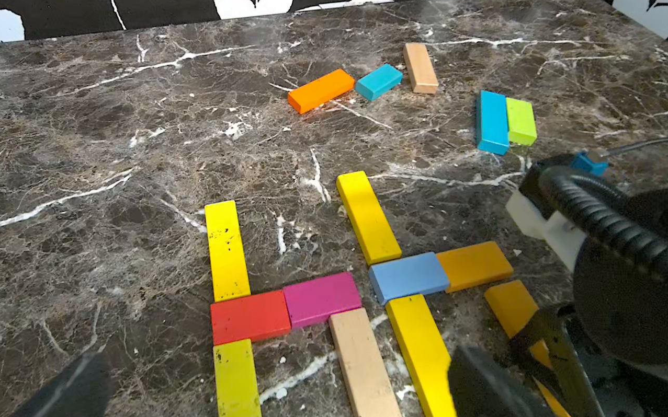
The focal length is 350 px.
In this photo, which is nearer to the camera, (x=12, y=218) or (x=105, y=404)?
(x=105, y=404)

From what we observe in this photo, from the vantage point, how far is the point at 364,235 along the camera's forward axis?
0.337m

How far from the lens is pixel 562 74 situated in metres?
0.552

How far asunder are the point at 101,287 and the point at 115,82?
0.892 ft

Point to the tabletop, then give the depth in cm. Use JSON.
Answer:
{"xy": [51, 186], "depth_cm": 32.0}

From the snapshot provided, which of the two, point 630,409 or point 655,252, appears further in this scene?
point 630,409

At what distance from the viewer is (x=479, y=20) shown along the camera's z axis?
0.616 metres

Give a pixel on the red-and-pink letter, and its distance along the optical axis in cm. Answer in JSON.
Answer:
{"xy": [250, 317], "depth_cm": 27.9}

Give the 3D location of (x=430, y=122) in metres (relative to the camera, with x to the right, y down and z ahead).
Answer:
(0.116, -0.103, 0.457)

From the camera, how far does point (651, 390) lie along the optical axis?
0.696 feet

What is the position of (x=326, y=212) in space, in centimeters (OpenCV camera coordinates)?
(-1.0, 0.3, 36.0)

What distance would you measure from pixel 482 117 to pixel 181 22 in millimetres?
484

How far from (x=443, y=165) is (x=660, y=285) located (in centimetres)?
29.2

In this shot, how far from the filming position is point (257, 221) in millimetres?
342

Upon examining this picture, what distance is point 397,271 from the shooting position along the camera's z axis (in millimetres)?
323

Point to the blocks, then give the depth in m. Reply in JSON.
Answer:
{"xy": [321, 90], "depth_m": 0.442}

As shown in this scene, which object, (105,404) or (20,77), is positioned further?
(20,77)

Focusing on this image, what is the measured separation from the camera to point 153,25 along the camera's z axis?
1.722ft

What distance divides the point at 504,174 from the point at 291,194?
23.9 cm

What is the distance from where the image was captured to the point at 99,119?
37.7 centimetres
